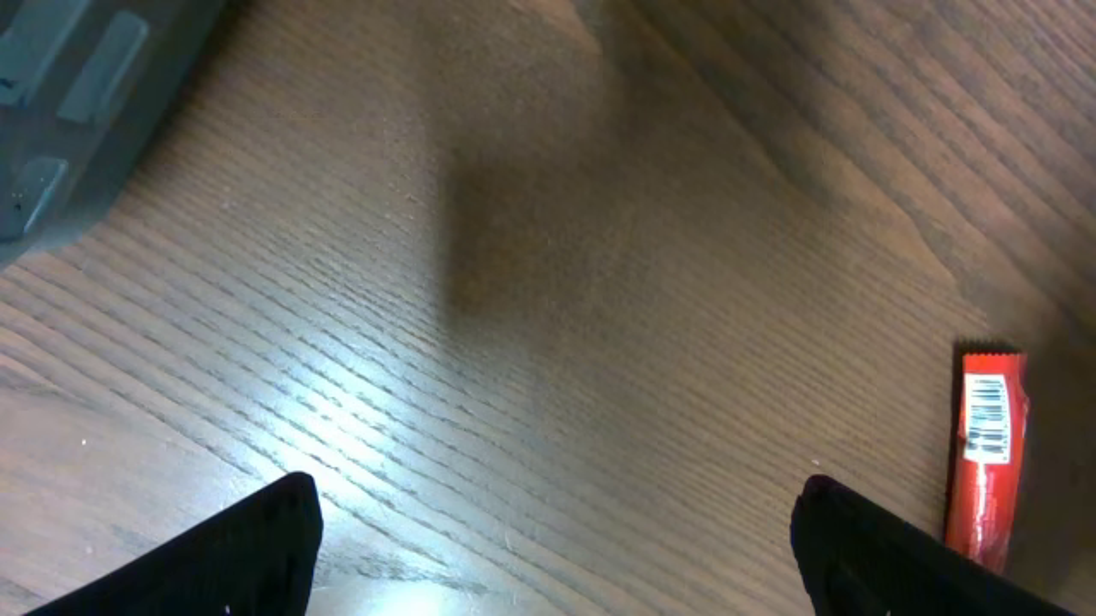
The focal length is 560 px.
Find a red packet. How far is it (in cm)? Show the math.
Position in the image: (995, 401)
Opposite edges: (956, 457), (1021, 464)
Apparent span = √((1021 - 956)² + (464 - 457)²) = 65 px
Real span ≈ 2.5 cm
Distance from the camera = focal length · real span / apparent span = 560 · 2.5 / 65 = 21.5 cm
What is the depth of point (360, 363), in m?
0.188
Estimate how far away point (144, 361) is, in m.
0.179
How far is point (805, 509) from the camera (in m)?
0.090
